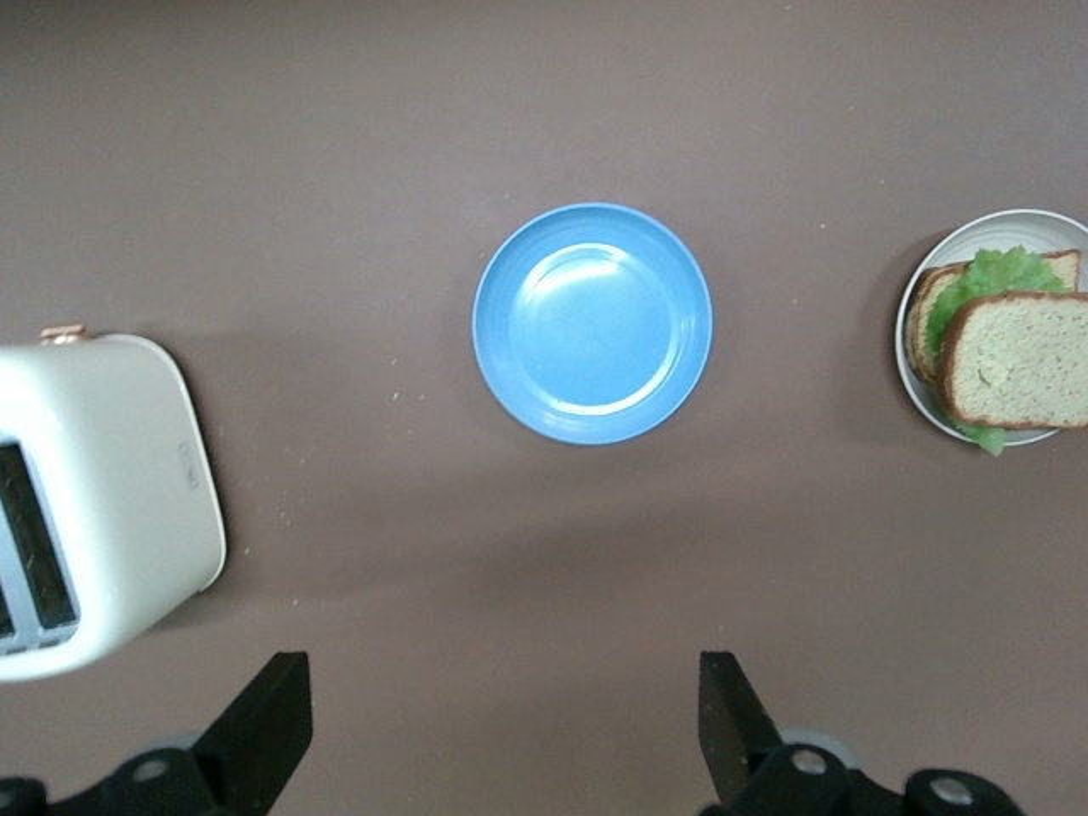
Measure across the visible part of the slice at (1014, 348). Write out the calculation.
Physical size ≈ 10.8 cm
Edge pixels: (1014, 293), (1014, 427)
Size in the image = 427 - 293 = 134 px
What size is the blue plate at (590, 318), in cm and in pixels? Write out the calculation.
Physical size ≈ 19.9 cm
Edge pixels: (592, 204), (592, 444)
Size in the image = 444 - 204 = 240 px
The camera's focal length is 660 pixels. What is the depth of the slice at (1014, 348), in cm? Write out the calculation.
Distance = focal length · physical size / size in the image = 660 · 10.8 / 134 = 53.2 cm
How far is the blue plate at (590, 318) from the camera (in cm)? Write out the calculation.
Distance = focal length · physical size / size in the image = 660 · 19.9 / 240 = 54.7 cm
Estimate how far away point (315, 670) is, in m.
0.61
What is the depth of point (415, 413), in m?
0.58
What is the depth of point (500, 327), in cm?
55.7
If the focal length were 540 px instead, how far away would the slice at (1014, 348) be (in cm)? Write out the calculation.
Distance = focal length · physical size / size in the image = 540 · 10.8 / 134 = 43.5 cm
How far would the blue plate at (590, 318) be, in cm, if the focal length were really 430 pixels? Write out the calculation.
Distance = focal length · physical size / size in the image = 430 · 19.9 / 240 = 35.7 cm
